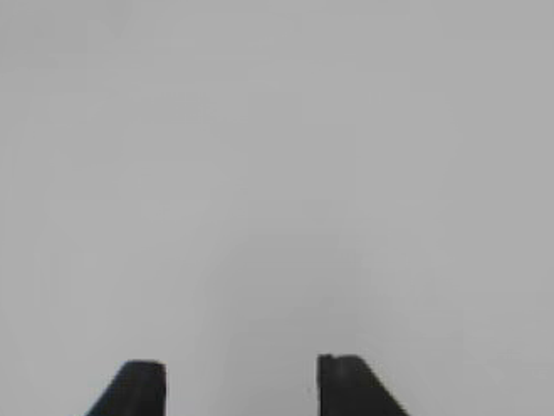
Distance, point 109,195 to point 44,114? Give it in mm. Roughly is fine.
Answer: 72 mm
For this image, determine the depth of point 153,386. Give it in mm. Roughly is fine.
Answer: 106 mm
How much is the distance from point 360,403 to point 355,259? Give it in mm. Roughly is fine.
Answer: 330 mm
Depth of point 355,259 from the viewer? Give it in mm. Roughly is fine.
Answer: 429 mm
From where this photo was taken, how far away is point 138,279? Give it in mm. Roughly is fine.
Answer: 411 mm
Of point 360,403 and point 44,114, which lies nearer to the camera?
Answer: point 360,403
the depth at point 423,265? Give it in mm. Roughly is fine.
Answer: 429 mm
